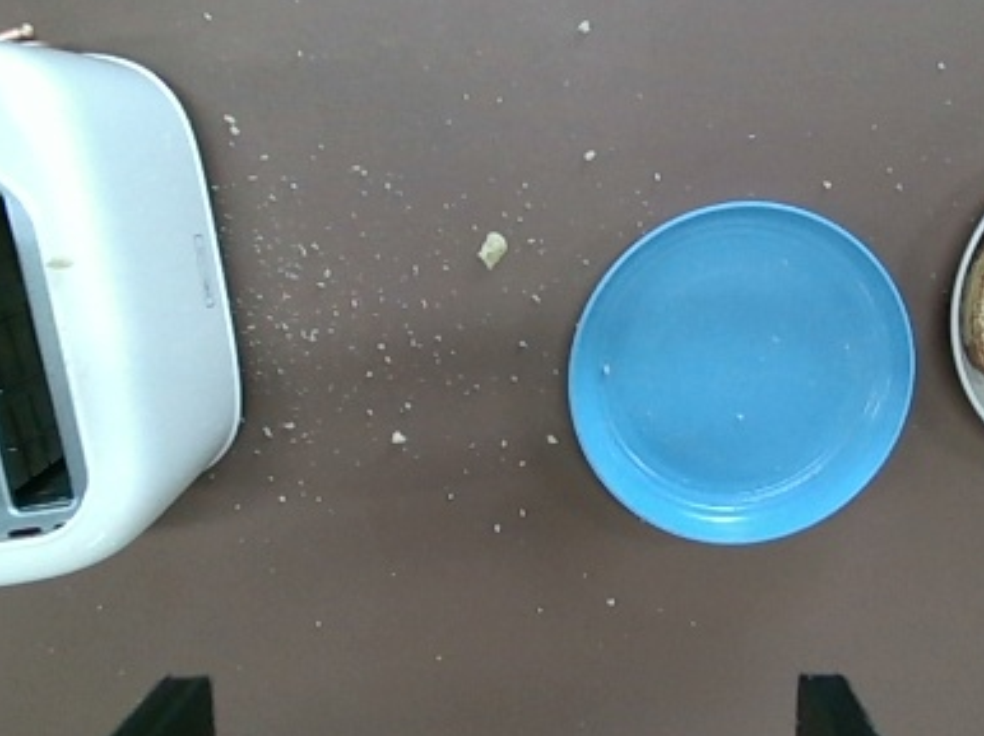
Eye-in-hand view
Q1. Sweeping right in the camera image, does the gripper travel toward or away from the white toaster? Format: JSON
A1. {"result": "away from"}

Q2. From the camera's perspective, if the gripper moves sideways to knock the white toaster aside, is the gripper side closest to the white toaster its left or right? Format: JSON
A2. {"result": "left"}

